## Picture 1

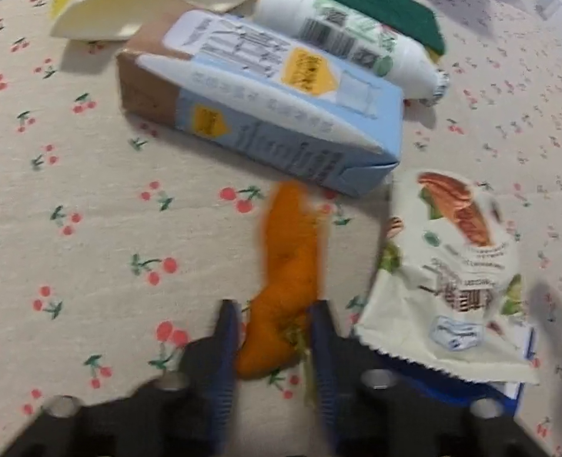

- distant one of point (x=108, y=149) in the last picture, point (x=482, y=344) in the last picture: point (x=108, y=149) in the last picture
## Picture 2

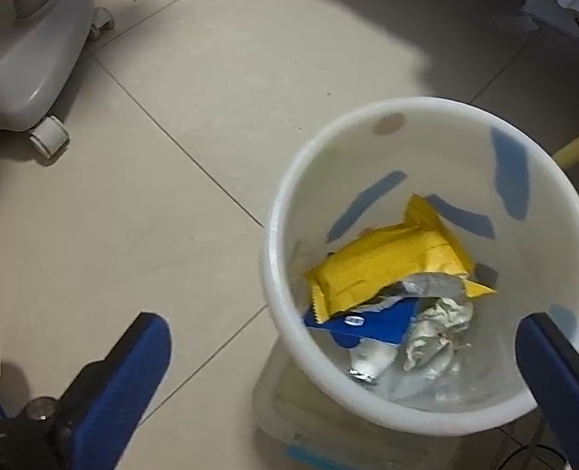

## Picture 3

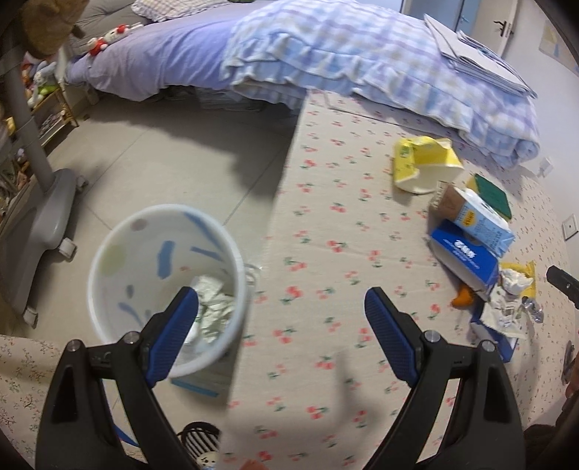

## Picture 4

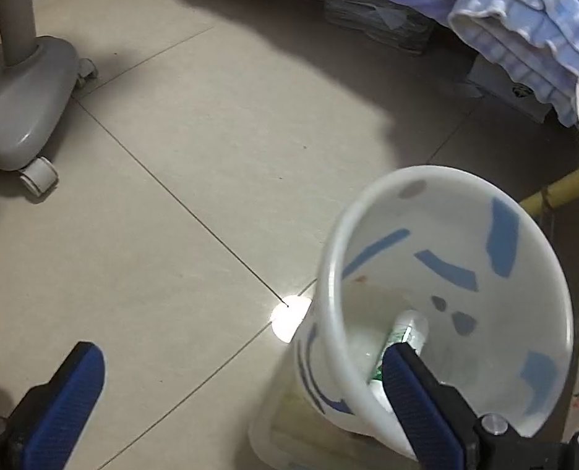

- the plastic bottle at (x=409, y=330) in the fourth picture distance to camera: 36 centimeters
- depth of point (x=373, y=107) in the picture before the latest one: 33 centimeters
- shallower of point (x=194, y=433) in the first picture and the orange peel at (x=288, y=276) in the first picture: point (x=194, y=433) in the first picture
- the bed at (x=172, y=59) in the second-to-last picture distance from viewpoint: 47 centimeters
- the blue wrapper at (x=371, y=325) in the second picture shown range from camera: 30 centimeters
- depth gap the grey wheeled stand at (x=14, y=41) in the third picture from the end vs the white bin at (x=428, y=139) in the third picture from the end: 31 centimeters
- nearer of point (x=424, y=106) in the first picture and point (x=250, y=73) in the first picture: point (x=250, y=73) in the first picture
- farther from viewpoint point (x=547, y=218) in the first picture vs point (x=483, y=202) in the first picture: point (x=547, y=218) in the first picture
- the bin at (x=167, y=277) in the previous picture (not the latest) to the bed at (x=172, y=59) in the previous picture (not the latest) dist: 64 centimeters
